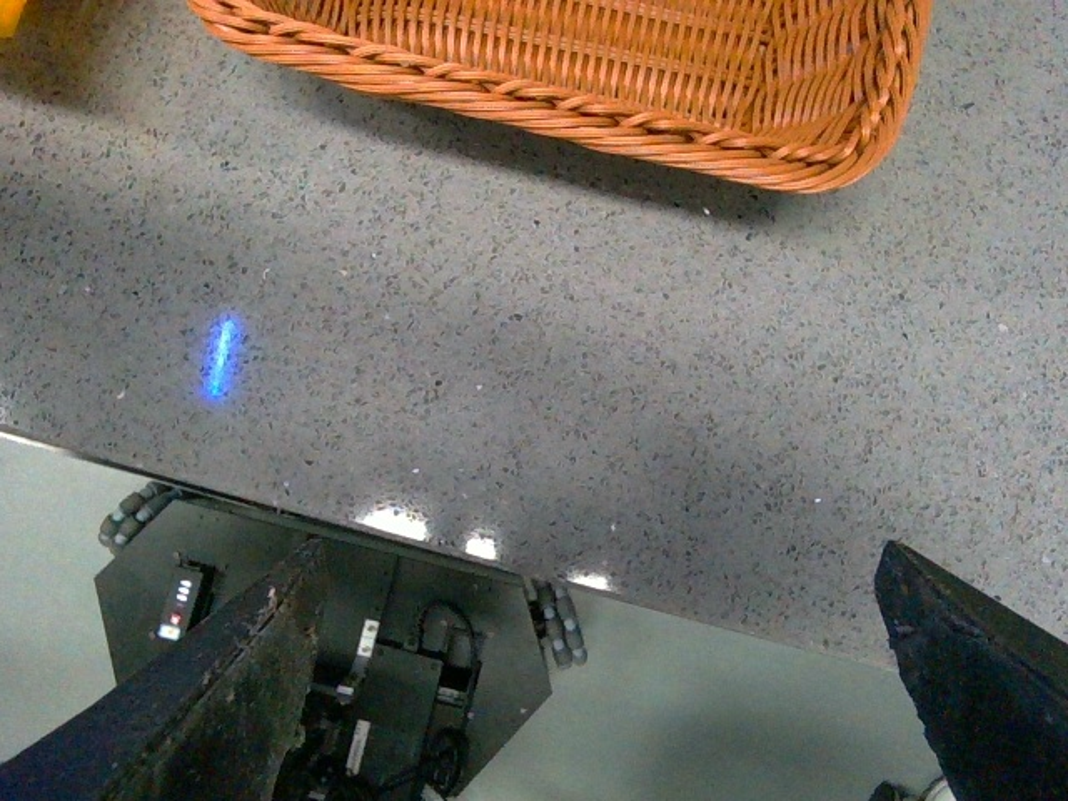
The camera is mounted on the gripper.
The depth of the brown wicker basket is 0.261 m.
